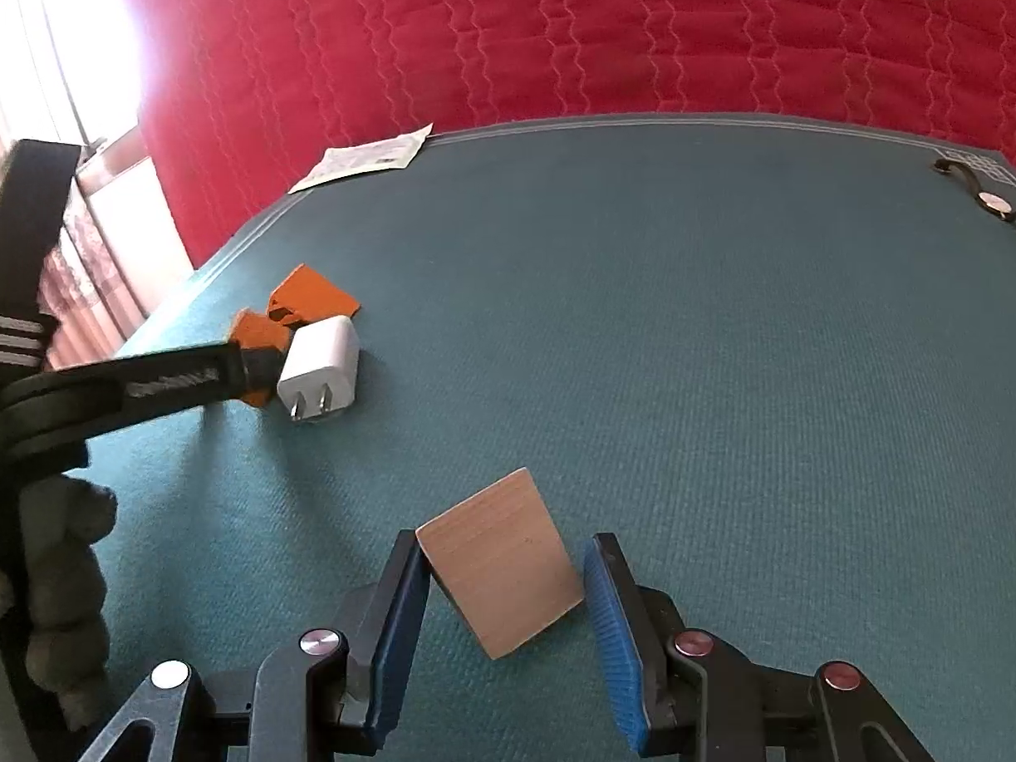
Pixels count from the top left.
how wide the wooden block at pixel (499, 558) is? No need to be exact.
30mm
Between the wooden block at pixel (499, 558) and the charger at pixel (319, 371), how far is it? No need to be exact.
117mm
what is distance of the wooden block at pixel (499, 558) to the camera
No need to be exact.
116mm
